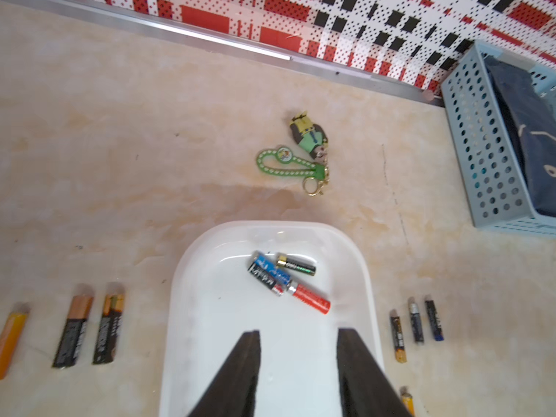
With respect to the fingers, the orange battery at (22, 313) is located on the left.
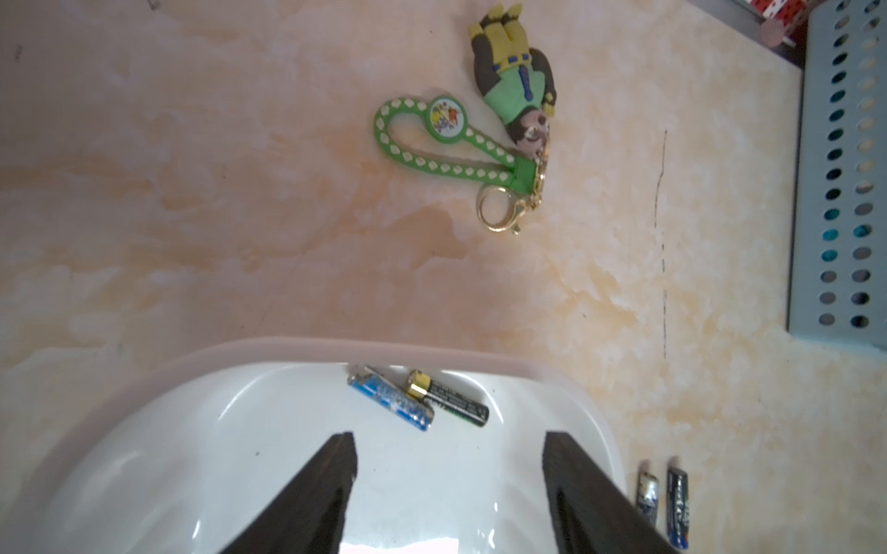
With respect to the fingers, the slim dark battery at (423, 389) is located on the left.
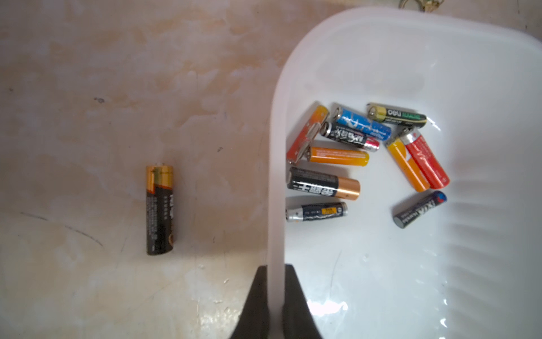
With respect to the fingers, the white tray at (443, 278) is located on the right.
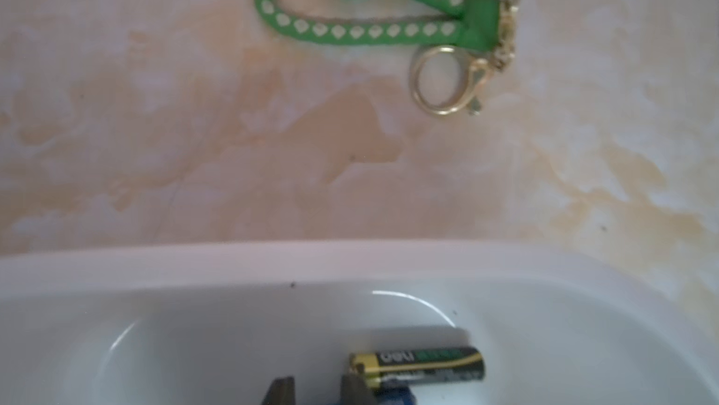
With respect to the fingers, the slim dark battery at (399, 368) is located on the right.
